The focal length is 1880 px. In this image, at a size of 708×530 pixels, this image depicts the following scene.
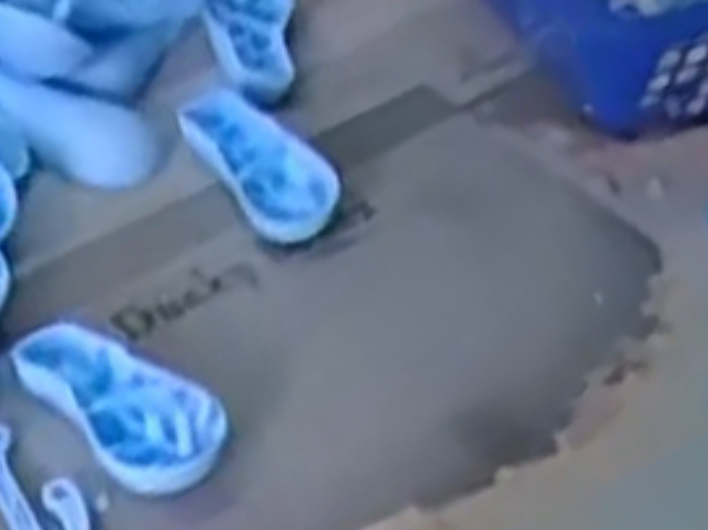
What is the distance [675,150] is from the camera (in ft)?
2.026

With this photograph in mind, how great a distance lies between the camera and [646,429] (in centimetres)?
51.4

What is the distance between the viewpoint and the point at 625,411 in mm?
522

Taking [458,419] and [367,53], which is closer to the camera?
[458,419]

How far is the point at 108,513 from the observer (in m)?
0.489

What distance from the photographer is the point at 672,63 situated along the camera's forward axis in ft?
2.006

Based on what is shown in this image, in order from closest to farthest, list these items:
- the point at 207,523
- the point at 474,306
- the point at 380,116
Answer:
1. the point at 207,523
2. the point at 474,306
3. the point at 380,116

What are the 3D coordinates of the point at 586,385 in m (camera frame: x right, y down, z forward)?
(0.066, 0.034, 0.534)

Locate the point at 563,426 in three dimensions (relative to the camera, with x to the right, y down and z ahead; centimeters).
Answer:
(5.8, 4.5, 52.1)

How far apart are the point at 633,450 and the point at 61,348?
15.9 cm

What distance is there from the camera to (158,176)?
60.1 cm

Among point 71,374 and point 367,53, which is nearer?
point 71,374

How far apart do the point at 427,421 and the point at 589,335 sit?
0.060 m

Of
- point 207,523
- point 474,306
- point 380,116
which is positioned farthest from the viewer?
point 380,116

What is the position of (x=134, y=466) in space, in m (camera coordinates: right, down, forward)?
(-0.057, 0.052, 0.486)

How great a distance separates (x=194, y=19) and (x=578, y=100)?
13.3 cm

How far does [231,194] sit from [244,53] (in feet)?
0.238

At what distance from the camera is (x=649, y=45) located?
60.7cm

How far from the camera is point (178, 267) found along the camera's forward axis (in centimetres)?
56.7

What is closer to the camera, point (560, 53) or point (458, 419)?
point (458, 419)

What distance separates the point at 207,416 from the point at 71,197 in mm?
121

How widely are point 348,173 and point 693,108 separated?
118 millimetres

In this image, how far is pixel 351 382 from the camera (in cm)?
53.2
